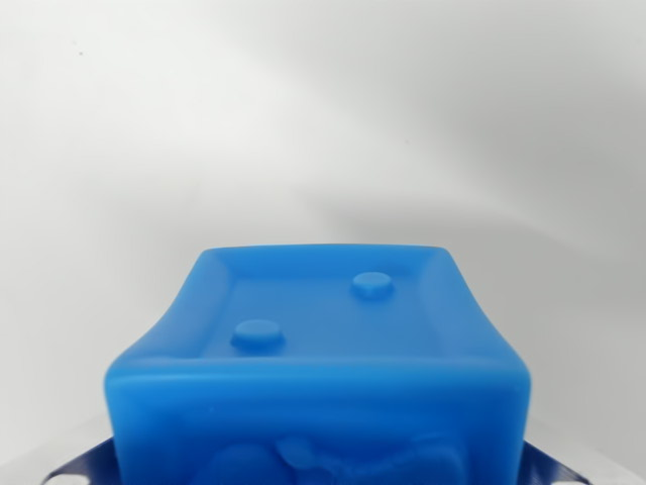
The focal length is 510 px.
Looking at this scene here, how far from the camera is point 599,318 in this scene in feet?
0.616

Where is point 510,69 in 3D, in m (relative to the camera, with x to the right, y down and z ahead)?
(0.057, -0.056, 0.164)

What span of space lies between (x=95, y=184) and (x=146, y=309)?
48 mm

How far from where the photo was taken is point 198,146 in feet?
0.561

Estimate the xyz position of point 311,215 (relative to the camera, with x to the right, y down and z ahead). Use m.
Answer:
(-0.007, -0.010, 0.177)

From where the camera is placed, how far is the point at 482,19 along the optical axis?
160 millimetres

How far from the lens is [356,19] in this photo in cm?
16.0

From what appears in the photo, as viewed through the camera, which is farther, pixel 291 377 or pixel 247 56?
pixel 247 56

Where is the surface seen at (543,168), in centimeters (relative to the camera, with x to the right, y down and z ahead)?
(7.1, -2.5, 17.2)

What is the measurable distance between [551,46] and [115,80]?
5.47 inches

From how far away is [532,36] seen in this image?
0.161 m

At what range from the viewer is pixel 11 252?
18.2 cm

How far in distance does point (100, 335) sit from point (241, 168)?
0.083 meters

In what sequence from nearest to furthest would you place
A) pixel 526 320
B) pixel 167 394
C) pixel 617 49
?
pixel 167 394 → pixel 617 49 → pixel 526 320

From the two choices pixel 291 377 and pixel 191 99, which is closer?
pixel 291 377

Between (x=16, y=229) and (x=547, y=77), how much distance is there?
0.186 metres

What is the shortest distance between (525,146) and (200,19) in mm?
112

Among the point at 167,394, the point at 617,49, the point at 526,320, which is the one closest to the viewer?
the point at 167,394

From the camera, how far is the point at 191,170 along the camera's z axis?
0.173 metres

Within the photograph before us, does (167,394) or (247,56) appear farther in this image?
(247,56)

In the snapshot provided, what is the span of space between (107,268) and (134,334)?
2.7 cm

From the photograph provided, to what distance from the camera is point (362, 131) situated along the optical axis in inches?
6.67

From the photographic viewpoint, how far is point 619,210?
6.94 inches
